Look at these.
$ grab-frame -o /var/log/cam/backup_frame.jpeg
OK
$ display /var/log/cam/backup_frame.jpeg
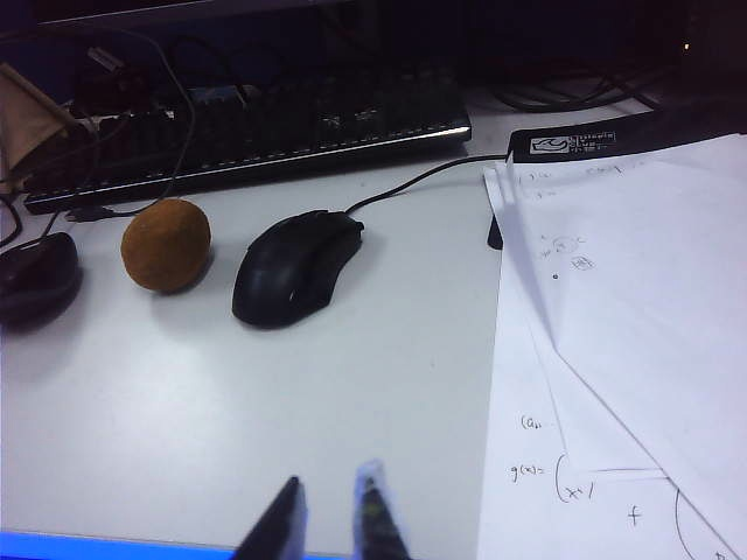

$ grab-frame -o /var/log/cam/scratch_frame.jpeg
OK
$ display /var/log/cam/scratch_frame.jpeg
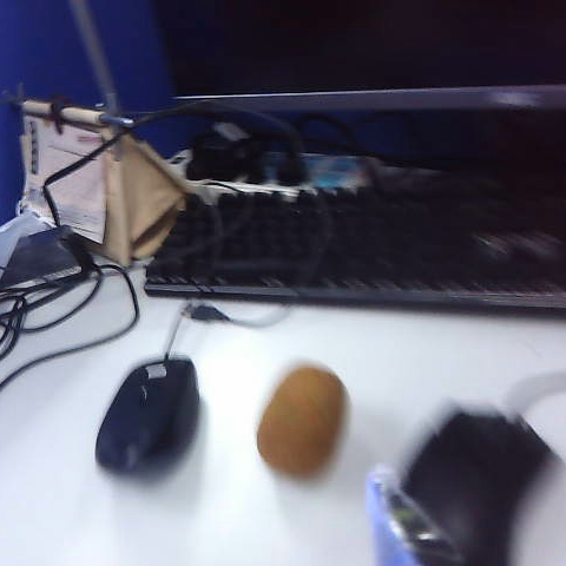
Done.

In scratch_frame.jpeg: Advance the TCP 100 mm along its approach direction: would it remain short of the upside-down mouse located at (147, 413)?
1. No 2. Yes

2.

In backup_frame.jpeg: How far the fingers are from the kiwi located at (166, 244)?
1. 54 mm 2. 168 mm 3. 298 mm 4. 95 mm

3.

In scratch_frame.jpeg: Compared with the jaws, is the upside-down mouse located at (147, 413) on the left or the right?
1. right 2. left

2.

